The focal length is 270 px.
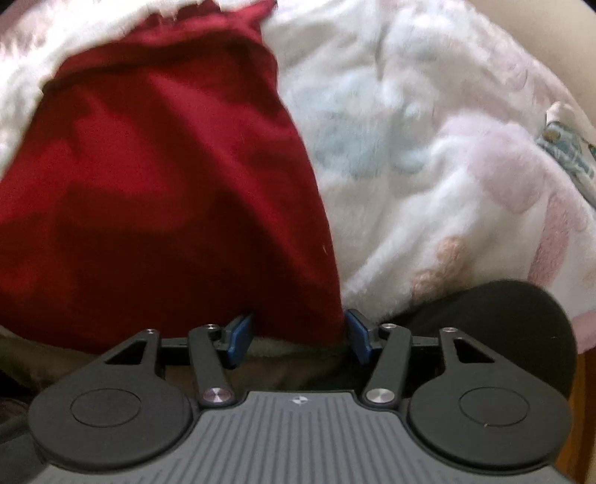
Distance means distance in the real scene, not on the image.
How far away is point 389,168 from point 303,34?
0.240 m

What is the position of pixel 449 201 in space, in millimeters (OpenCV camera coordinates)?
(111, -36, 179)

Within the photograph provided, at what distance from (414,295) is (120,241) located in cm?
18.8

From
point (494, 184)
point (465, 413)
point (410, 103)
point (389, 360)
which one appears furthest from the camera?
point (410, 103)

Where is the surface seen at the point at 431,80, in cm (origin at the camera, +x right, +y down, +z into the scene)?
(15.7, -20.0, 25.2)

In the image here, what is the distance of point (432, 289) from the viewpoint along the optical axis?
163 millimetres

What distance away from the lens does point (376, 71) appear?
0.242 metres

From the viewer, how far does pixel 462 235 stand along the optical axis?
17.0 centimetres

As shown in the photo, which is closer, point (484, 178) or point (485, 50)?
point (484, 178)

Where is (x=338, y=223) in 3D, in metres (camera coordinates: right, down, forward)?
(0.026, -0.017, 0.176)

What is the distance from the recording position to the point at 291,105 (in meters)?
0.213

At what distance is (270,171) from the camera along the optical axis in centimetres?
16.2

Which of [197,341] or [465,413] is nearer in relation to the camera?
[465,413]

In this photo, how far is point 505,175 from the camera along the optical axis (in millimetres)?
175

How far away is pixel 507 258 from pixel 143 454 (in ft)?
0.779

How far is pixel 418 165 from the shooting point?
20.3 centimetres

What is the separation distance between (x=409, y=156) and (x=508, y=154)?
9.9 centimetres

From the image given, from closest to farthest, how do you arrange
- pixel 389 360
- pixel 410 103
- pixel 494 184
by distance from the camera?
pixel 389 360
pixel 494 184
pixel 410 103

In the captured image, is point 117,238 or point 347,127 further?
point 347,127

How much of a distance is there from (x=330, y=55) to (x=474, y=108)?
183 millimetres

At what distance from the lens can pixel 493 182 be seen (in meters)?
0.175

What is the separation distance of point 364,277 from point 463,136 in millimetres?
179

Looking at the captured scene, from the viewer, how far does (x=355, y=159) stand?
0.634ft
